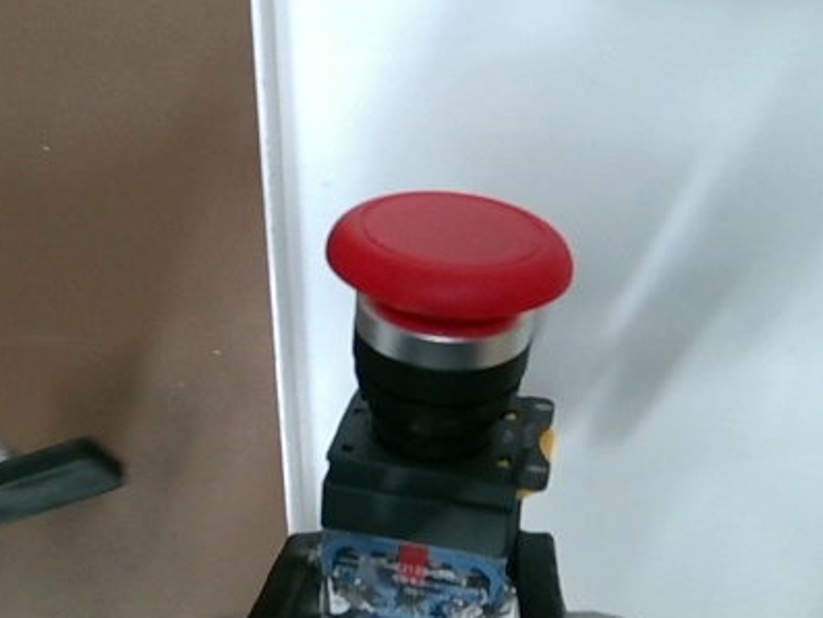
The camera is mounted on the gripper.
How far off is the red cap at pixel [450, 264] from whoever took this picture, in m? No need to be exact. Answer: Depth: 0.13 meters.
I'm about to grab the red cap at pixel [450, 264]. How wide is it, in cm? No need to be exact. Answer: Probably around 4 centimeters.
